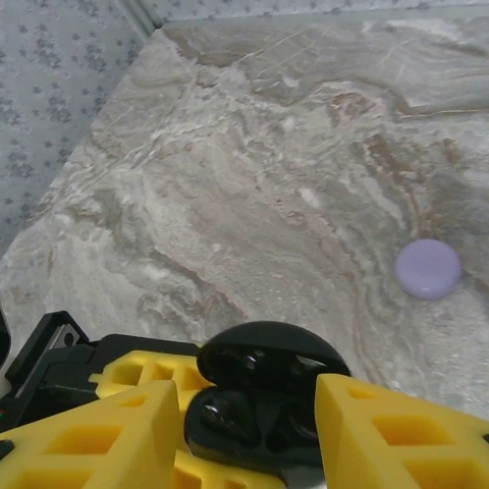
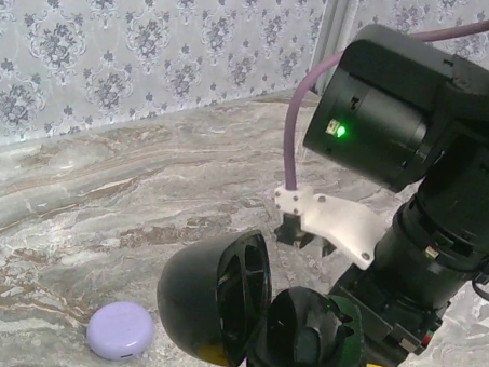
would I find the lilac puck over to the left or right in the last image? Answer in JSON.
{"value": "left"}

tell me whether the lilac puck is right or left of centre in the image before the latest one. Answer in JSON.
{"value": "right"}

